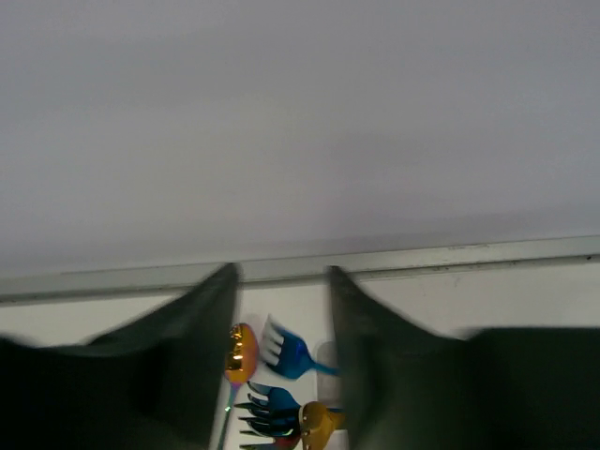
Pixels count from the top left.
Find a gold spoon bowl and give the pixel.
(239, 352)
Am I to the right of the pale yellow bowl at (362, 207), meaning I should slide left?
Not visible
